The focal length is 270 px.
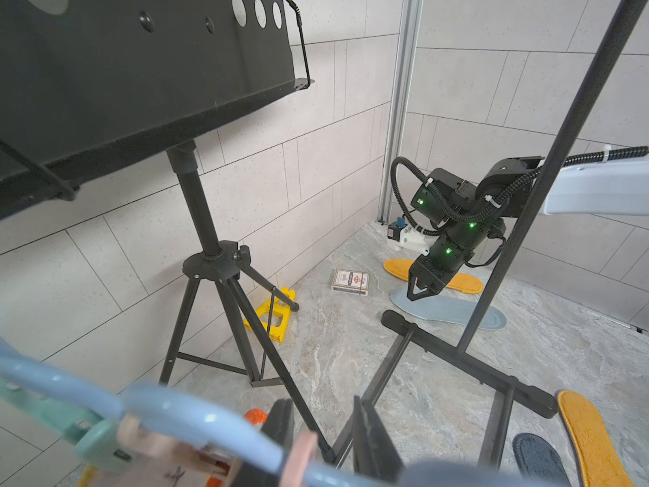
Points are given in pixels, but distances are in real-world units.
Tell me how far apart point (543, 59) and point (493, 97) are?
10.1 centimetres

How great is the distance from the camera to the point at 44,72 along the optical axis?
13.2 centimetres

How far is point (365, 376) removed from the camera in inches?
19.46

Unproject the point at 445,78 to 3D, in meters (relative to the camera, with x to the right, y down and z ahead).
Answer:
(0.301, -0.381, 0.689)

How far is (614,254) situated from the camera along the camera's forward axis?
1.987 ft

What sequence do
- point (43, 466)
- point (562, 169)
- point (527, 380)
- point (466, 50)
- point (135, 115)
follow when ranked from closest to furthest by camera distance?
point (135, 115)
point (562, 169)
point (43, 466)
point (527, 380)
point (466, 50)

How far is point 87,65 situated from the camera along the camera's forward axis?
0.484 feet

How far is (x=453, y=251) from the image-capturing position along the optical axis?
47.3 cm

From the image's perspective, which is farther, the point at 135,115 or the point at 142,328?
the point at 142,328

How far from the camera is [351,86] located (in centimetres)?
60.3

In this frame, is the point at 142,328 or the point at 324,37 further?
the point at 324,37

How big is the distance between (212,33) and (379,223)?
71.6cm

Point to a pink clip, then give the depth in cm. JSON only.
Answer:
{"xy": [306, 453], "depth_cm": 7.0}

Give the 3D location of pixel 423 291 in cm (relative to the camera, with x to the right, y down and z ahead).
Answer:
(19.0, 8.9, 51.7)

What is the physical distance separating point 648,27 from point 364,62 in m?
0.478

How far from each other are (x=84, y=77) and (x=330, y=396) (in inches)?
19.01

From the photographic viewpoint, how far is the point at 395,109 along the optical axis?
0.765 meters

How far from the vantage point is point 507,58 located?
598 mm
